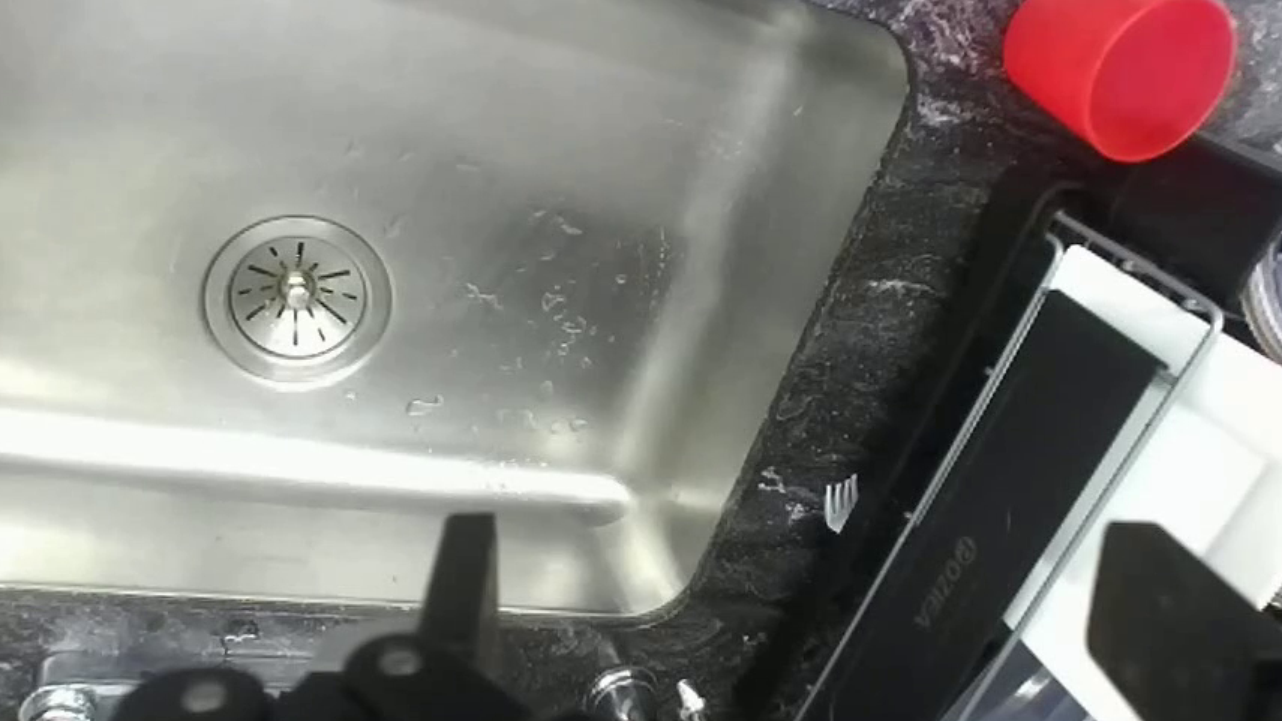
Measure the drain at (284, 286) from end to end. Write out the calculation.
Physical size ≈ 11.3 cm
Opposite edges: (234, 236), (358, 360)
Apparent size = √((358 − 234)² + (360 − 236)²) = 175 px
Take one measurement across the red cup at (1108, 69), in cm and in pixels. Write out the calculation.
Physical size ≈ 10.7 cm
Opposite edges: (1003, 55), (1226, 86)
Apparent size = √((1226 − 1003)² + (86 − 55)²) = 225 px
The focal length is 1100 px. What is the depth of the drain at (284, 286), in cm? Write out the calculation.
Distance from the camera = focal length × physical size / apparent size = 1100 × 11.3 / 175 = 71.0 cm
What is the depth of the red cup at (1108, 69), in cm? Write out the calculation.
Distance from the camera = focal length × physical size / apparent size = 1100 × 10.7 / 225 = 52.3 cm
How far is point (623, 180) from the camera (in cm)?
71.6
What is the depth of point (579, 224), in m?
0.726
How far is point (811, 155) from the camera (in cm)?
69.2
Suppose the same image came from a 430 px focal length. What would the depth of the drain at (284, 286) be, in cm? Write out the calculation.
Distance from the camera = focal length × physical size / apparent size = 430 × 11.3 / 175 = 27.8 cm
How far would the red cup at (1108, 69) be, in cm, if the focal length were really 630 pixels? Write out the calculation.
Distance from the camera = focal length × physical size / apparent size = 630 × 10.7 / 225 = 30.0 cm
